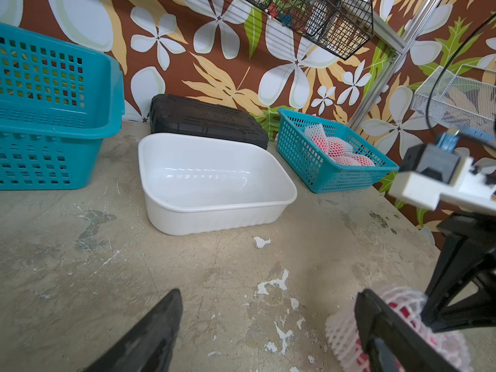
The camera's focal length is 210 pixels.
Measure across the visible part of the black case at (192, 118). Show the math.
True size ≈ 23.9 cm
Endpoints: (150, 112), (263, 128)
Apparent size = √((263 - 150)² + (128 - 112)²) = 114 px
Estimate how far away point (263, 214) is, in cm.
33.7
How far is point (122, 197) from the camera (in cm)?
29.7
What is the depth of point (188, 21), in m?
0.41
